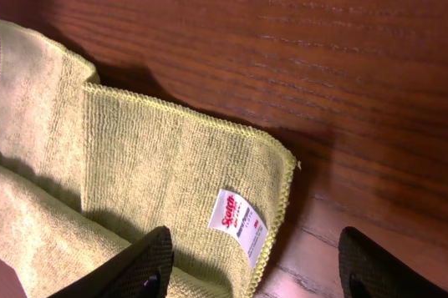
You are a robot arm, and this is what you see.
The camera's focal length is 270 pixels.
Approach-axis distance from fingertips to the white tag located at (235, 219), please. No need to be exact. 41 mm.
Approach-axis distance from fingertips to the cloth located at (107, 153), please. No need to be exact. 86 mm.
need to line the fingers up with the cloth located at (107, 153), which way, left or right? Left.
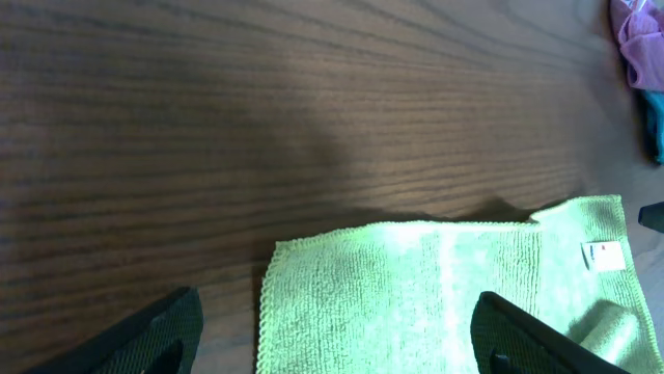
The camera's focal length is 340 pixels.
Approach-axis distance from fingertips to the white tag located at (603, 252), please. No need to be exact. 136 mm.
Approach-axis distance from fingertips to the cloth located at (375, 286), please. No need to be exact. 47 mm.
need to line the fingers up with the white tag located at (603, 252), which way, left or right? Right.
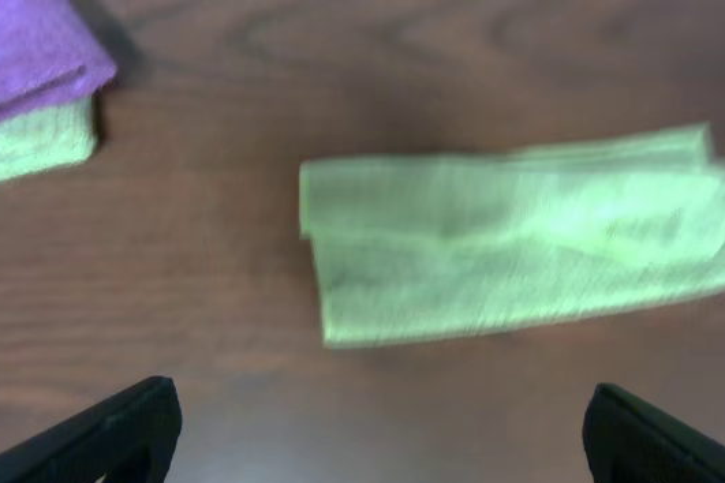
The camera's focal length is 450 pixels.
Approach-axis distance from fingertips to the purple towel located at (25, 60), please. No need to be exact. 189 mm.
Approach-axis distance from fingertips to the cloth located at (477, 244), please. No need to be exact. 201 mm.
need to line the fingers up with the purple towel located at (25, 60), which way, left or right? Left.
